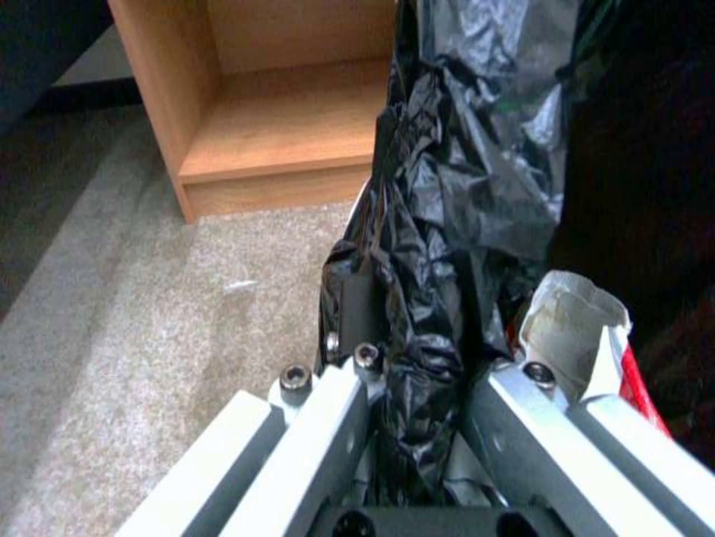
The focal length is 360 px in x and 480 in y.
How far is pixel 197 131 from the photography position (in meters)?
0.653

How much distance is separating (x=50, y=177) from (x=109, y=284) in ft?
1.135

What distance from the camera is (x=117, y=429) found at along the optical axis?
0.414 metres

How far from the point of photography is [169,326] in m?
0.496

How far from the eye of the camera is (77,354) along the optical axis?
478 mm

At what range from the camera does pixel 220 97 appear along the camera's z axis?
730 millimetres

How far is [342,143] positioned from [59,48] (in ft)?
1.342

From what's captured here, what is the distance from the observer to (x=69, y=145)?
2.633 ft

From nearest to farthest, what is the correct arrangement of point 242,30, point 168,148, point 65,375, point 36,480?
point 36,480
point 65,375
point 168,148
point 242,30

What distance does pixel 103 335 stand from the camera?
49.3 cm

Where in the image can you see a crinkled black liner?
[446, 186]

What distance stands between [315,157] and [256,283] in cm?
18.1

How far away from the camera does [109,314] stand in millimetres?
515

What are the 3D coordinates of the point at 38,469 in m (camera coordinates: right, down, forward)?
(-0.348, 0.164, 0.395)

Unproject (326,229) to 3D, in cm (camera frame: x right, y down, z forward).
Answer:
(-4.8, -4.8, 59.0)

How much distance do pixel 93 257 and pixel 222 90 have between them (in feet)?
1.124

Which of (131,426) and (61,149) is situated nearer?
(131,426)

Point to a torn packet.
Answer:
(577,329)

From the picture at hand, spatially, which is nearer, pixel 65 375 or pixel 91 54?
pixel 65 375
